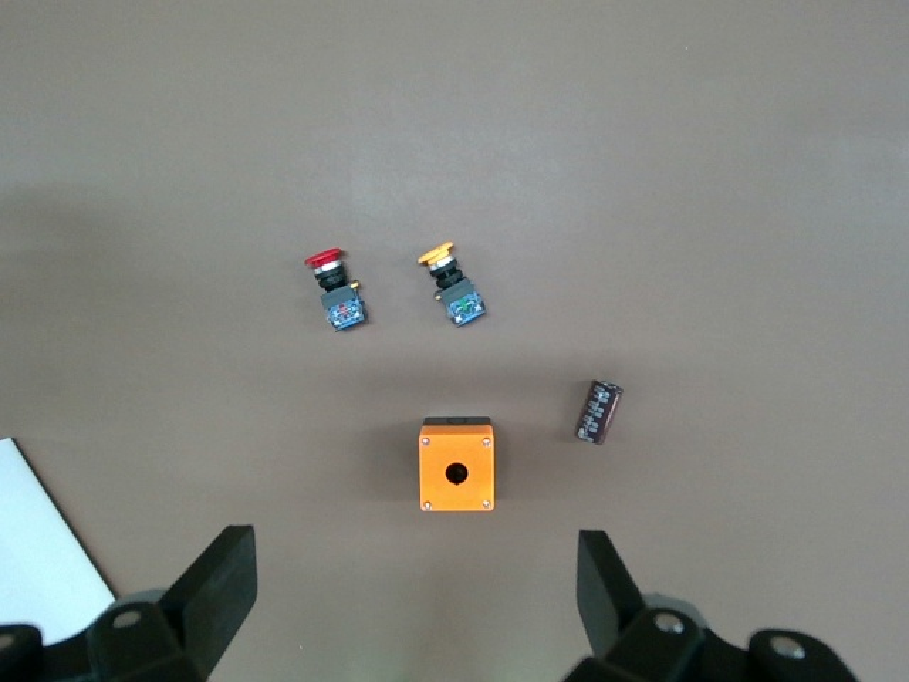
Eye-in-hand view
Q: Next target the red button at <331, 293>: what gripper-frame move gets the fingertips there? Reply in plain English.
A: From the current fingertip position, the red button at <331, 293> is reached by moving 0.110 meters to the left, 0.064 meters up and 0.391 meters forward.
